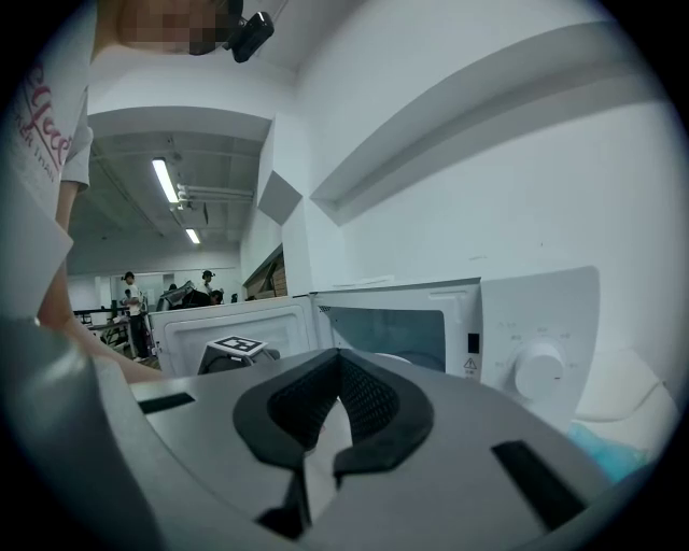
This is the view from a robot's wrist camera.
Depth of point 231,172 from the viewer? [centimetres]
That's 226.4 cm.
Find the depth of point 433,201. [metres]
Depth: 0.472 m.
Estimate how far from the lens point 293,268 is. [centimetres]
The depth is 93.5 cm.
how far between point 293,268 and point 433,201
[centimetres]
Roughly 78.2 cm.
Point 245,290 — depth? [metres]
About 4.726 m from the camera.
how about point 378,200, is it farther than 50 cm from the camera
Yes.
